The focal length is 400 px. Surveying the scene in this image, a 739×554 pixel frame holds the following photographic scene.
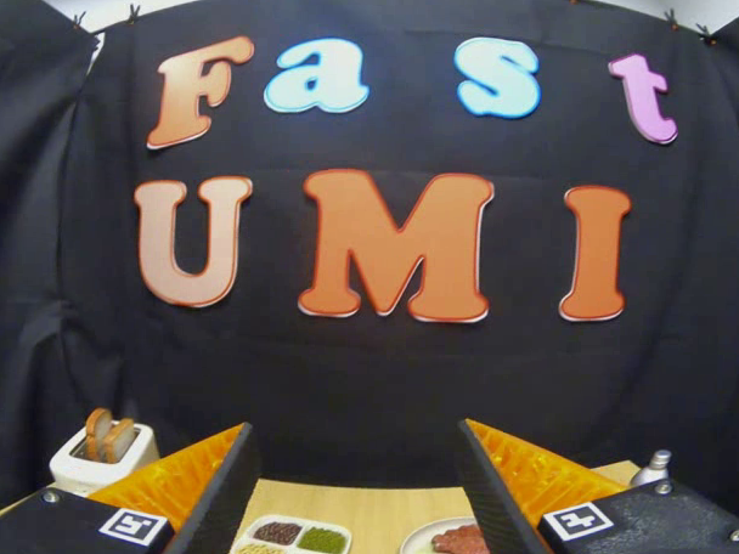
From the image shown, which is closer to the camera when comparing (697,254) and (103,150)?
(697,254)

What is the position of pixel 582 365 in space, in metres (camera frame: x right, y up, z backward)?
(0.445, -0.214, -0.729)

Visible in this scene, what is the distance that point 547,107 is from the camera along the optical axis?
2.277ft

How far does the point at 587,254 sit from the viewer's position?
0.709m

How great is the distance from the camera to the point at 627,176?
68.7 cm

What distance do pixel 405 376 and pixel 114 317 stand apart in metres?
0.719

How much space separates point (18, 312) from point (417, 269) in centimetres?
97.3

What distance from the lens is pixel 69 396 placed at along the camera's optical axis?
0.782 m

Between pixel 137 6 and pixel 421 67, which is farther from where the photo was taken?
pixel 137 6

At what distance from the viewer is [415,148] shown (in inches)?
28.63

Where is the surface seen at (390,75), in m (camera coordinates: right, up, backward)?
(0.047, 0.472, -0.721)

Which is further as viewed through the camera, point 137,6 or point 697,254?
point 137,6

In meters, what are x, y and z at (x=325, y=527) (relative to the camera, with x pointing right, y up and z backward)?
(-0.068, -0.470, -0.523)

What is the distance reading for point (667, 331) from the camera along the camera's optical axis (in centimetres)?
70.7

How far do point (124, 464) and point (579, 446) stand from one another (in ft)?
2.921

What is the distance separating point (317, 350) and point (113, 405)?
60.5 cm

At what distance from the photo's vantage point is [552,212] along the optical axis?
2.331ft

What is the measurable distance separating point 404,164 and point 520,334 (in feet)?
1.448

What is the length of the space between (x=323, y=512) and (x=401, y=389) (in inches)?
12.54

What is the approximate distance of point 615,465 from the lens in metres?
0.650

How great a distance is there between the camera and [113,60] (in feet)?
2.557
